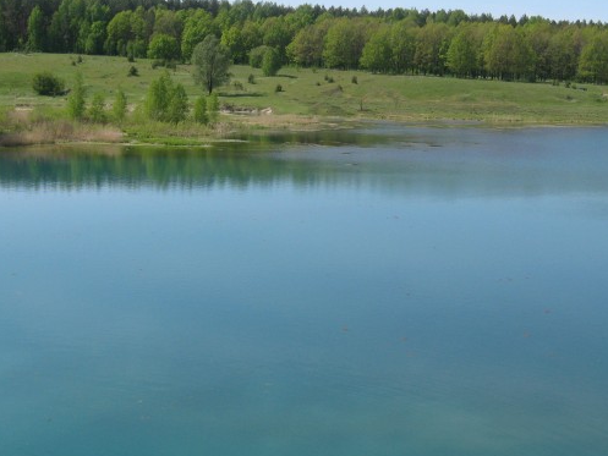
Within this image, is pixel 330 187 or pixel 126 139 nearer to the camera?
pixel 330 187

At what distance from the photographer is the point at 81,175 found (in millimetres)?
44880

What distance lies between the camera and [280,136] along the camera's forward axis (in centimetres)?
7168

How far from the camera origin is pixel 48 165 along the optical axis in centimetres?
4875

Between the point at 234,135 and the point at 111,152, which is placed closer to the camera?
the point at 111,152

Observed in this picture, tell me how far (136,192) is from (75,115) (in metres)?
28.3

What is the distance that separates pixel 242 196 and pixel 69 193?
8101 millimetres

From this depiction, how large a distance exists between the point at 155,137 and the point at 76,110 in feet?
24.2

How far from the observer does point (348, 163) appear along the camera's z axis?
51.7 m

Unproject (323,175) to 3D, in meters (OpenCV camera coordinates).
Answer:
(1.07, -2.92, 45.78)

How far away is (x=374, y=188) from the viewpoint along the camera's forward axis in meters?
41.2

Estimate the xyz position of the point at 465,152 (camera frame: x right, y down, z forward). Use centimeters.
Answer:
(1157, -548, 5972)

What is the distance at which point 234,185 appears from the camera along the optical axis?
4189 cm

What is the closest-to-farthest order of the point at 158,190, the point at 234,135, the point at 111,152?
1. the point at 158,190
2. the point at 111,152
3. the point at 234,135

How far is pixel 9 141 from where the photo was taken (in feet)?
188

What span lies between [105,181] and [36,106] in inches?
1239

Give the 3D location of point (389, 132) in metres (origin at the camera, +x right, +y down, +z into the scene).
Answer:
(7.95, -8.91, 77.13)

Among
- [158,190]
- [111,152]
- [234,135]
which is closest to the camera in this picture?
[158,190]

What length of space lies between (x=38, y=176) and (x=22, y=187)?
4026 mm

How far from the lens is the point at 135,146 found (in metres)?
60.3

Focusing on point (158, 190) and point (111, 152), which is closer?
point (158, 190)

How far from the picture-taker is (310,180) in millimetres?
43847

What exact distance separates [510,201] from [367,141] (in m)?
30.6
